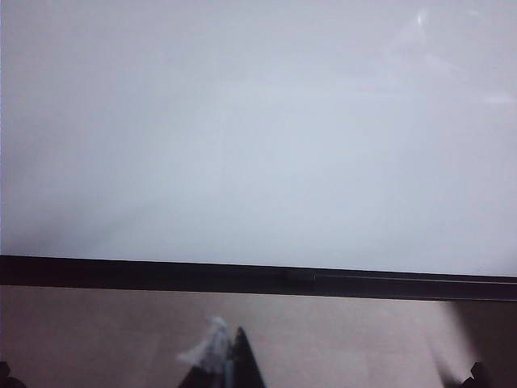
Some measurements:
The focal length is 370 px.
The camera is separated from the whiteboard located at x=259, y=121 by 33.1 cm.
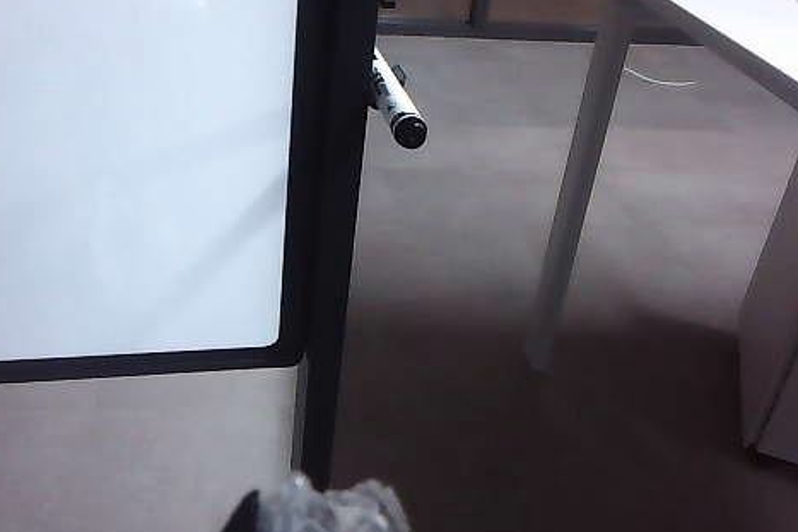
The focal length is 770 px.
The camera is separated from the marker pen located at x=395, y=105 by 35.2 cm.
